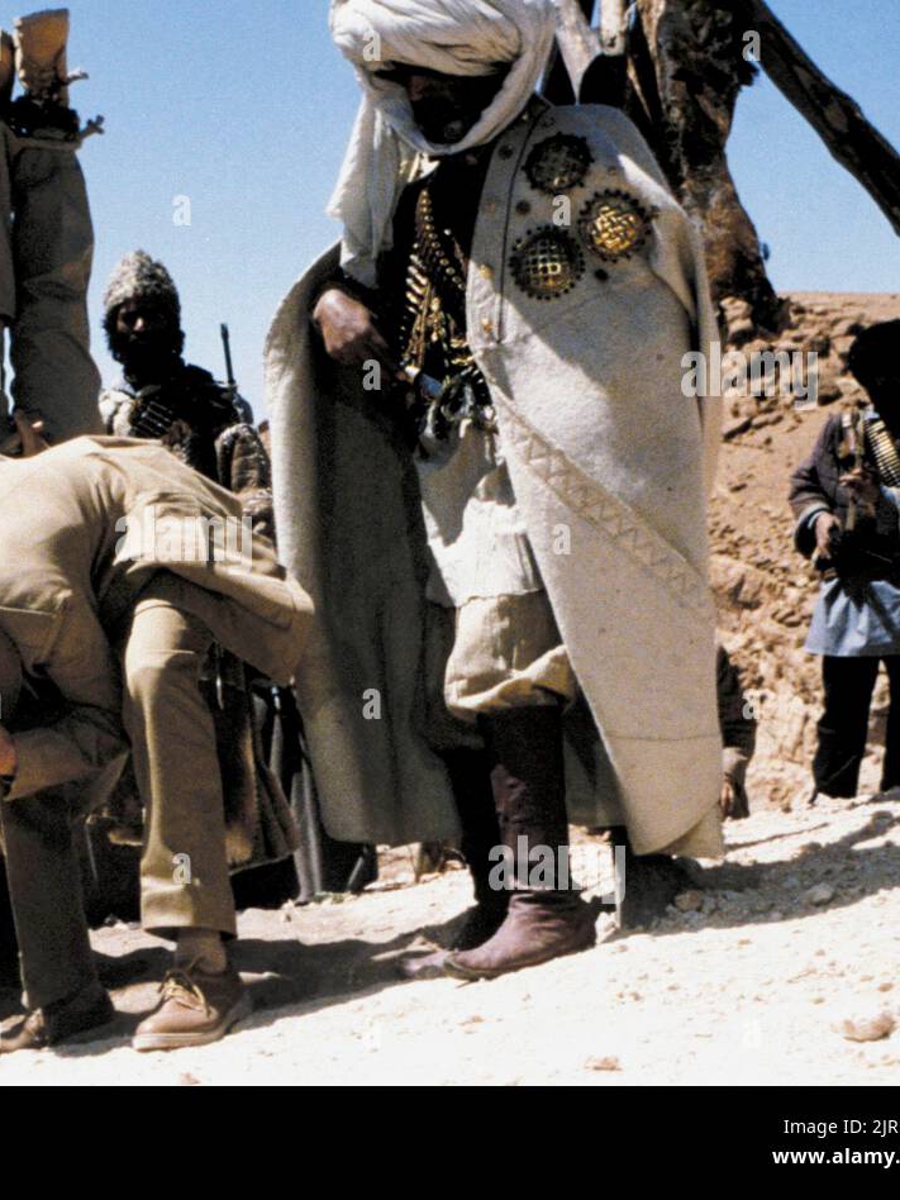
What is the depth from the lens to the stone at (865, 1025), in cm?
318.6
